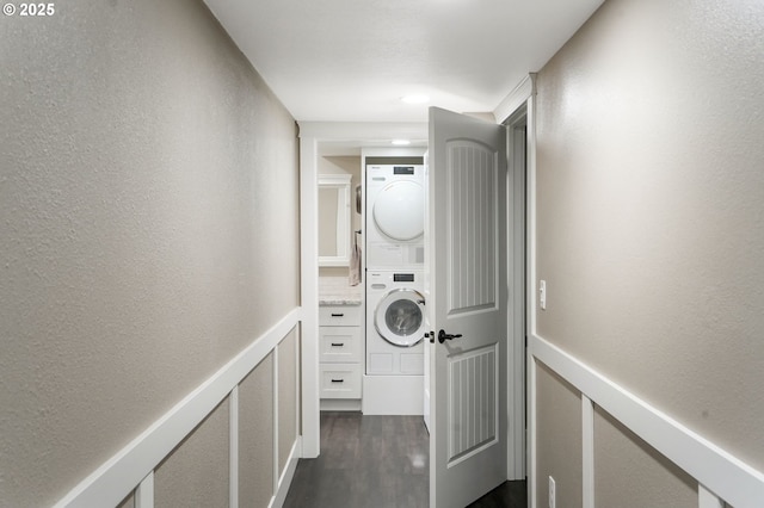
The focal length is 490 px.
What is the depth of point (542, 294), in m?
2.283
